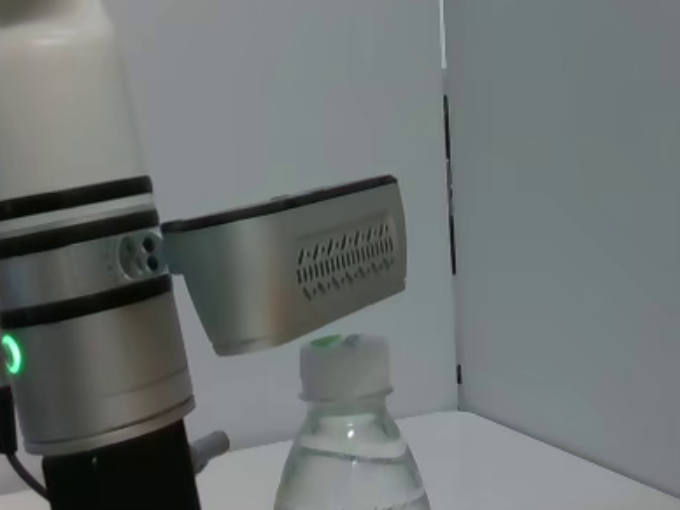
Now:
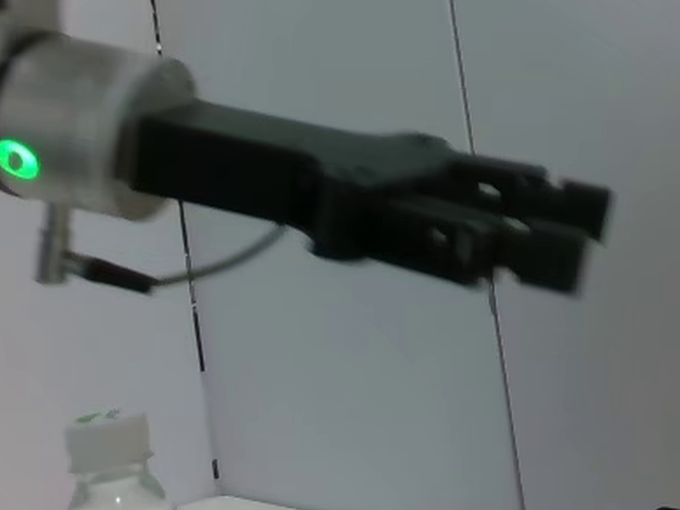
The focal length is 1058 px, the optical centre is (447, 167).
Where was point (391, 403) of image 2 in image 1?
[655, 350]
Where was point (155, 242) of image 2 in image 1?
[419, 144]
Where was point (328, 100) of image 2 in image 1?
[618, 5]
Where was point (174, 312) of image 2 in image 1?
[432, 218]
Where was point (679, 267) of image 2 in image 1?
out of view
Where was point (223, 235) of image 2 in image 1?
[488, 144]
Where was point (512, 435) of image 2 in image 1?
out of view
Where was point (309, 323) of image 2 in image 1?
[571, 249]
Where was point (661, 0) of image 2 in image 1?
out of view
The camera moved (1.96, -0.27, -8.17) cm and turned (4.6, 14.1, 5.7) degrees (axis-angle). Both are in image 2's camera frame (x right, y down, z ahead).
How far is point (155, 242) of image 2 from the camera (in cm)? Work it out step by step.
In image 1: (419, 144)
Lens distortion: small
Corrected for the turn = (419, 144) rotated by (-4.6, -14.1, -5.7) degrees = (153, 246)
Shift in y = 246 - 242 = 4 px, too small to triangulate
Estimated depth ~ 100.4 cm
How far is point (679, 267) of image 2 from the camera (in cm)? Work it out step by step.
In image 1: out of view, so can't triangulate
Estimated depth ~ 61.4 cm
